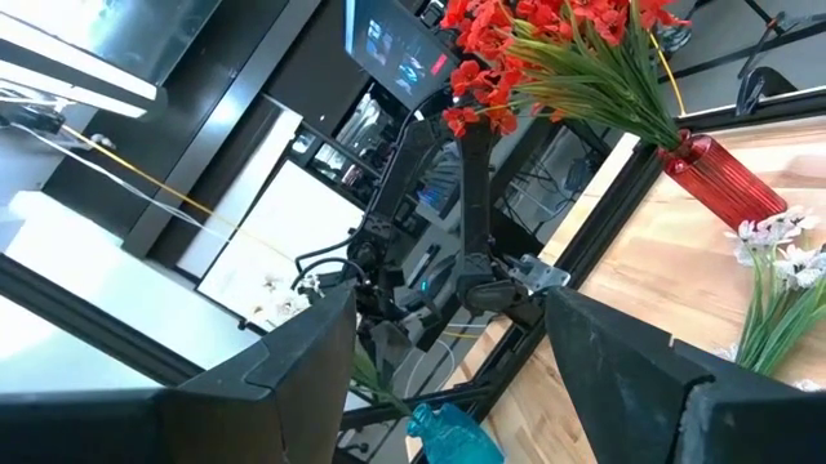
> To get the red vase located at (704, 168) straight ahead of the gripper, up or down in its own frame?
Go down.
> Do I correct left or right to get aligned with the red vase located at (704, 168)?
Hmm, right.
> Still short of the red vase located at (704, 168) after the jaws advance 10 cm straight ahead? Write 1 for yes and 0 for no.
1
